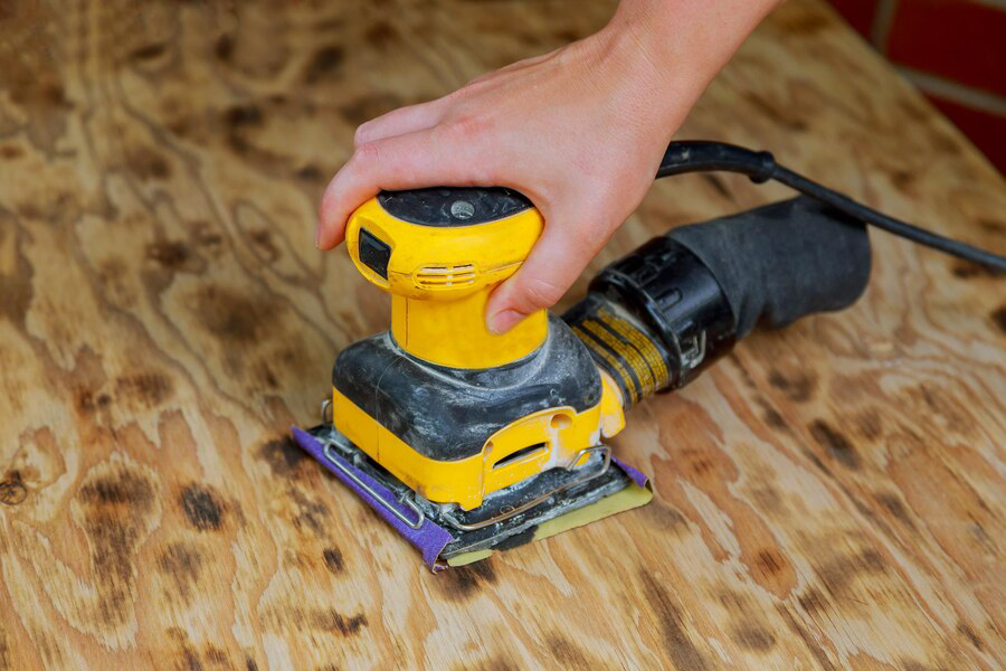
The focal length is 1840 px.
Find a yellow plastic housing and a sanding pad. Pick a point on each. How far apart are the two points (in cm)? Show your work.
Yellow plastic housing: at (495, 453), depth ≈ 71.5 cm
Sanding pad: at (481, 539), depth ≈ 71.8 cm
Gap in the image plane ≈ 3.4 cm
Depth gap = 71.8 - 71.5 = 0.3 cm
Straight-line distance = √(gap in the image plane² + depth gap²) = √(3.4² + 0.3²) = 3.4 cm
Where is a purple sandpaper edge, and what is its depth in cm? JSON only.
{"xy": [418, 538], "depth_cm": 71.3}
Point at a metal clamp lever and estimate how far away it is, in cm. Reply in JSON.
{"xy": [541, 497], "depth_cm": 73.4}
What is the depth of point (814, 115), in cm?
103.0
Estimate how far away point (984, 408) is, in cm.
81.2
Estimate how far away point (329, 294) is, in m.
0.862
